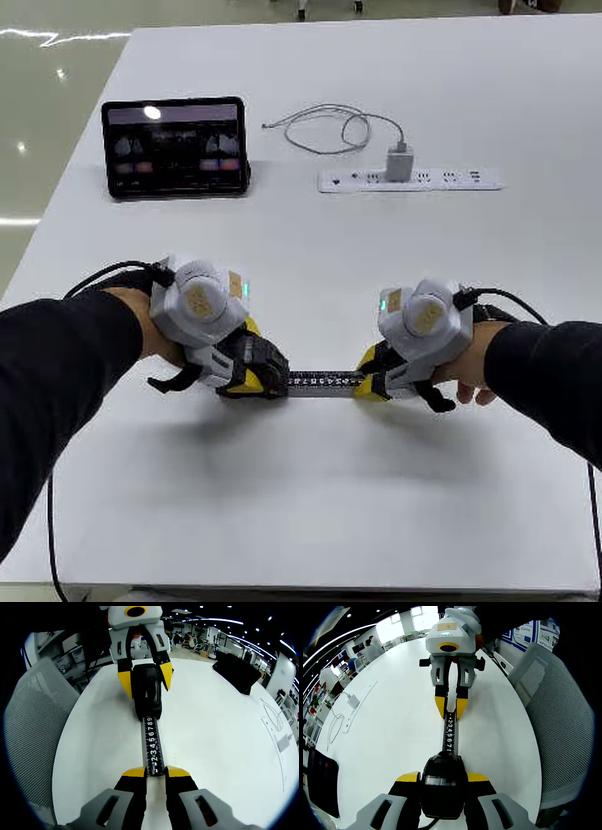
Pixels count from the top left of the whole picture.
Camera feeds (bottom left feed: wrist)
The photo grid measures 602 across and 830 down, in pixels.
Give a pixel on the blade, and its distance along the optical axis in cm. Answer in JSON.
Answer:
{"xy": [151, 741], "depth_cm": 14.0}

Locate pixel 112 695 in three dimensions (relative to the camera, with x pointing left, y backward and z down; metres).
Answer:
(0.104, -0.230, -0.064)

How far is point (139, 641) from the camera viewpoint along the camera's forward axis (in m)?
0.849

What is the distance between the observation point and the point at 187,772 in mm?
86

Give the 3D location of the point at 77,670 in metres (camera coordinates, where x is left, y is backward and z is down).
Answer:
(0.890, -0.787, -0.588)

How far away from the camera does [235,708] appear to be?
0.200 metres

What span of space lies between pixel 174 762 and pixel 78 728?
198mm

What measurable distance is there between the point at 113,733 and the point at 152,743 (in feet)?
0.236

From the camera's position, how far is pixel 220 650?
3.000 meters

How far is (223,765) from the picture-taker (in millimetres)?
118

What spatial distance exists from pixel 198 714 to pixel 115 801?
0.634 ft

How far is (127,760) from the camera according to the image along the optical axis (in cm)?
13.2

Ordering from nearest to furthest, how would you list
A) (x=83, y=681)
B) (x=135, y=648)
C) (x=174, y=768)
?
(x=174, y=768)
(x=135, y=648)
(x=83, y=681)

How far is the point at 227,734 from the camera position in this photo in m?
0.154

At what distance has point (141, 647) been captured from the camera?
0.894 m

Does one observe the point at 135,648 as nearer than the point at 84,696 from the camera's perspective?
No

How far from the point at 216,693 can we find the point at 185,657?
3423mm

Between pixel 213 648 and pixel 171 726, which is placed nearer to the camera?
pixel 171 726
